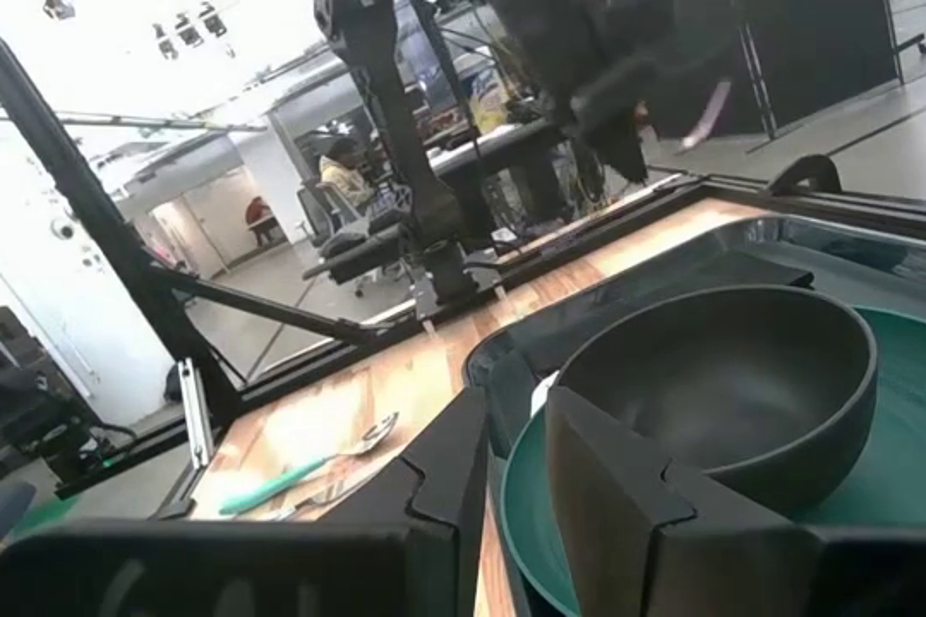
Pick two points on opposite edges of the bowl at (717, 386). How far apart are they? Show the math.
Physical size ≈ 13.8 cm
Opposite edges: (633, 314), (865, 438)
Size in pixels = sqrt((865 - 633)^2 + (438 - 314)^2) = 263 px
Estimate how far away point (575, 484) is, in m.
0.087
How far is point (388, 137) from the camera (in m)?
0.660
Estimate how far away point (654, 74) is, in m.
0.369
